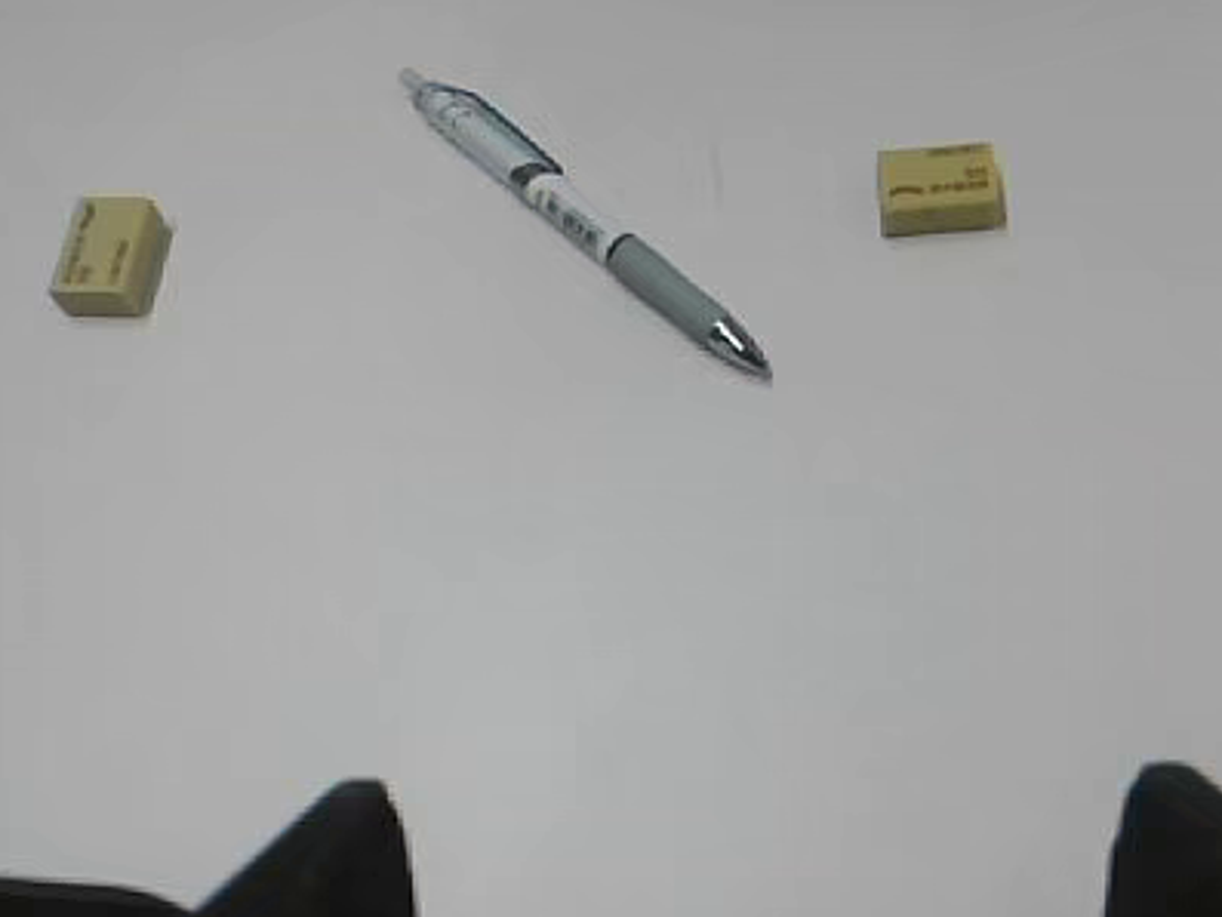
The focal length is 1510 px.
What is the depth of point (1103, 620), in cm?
35.7
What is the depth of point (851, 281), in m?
0.41
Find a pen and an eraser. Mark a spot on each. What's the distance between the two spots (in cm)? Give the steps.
Pen: pixel (460, 115), depth ≈ 42.8 cm
Eraser: pixel (946, 186), depth ≈ 40.5 cm
Offset in the image plane ≈ 13.7 cm
Depth offset = 42.8 − 40.5 = 2.3 cm
Distance = √(offset in the image plane² + depth offset²) = √(13.7² + 2.3²) = 13.9 cm
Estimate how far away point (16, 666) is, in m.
0.37
